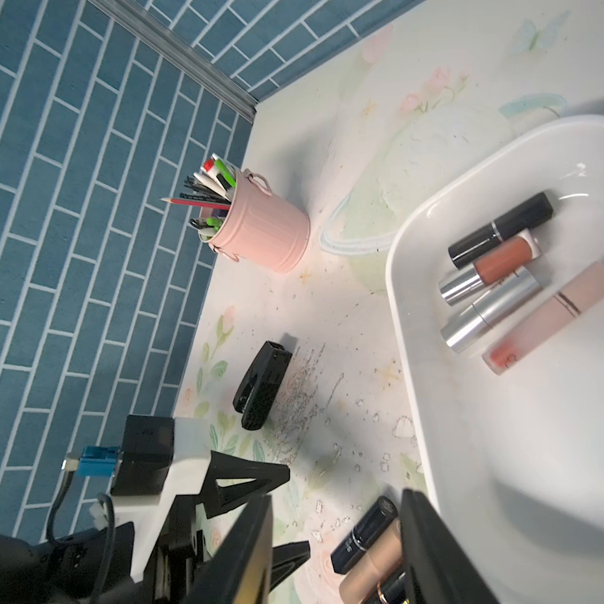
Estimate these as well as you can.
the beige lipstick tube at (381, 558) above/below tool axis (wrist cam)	20.1 cm down
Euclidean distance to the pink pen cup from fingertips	37.3 cm
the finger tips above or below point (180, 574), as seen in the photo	above
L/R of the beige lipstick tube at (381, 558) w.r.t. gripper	right
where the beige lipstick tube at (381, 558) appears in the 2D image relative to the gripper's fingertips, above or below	below
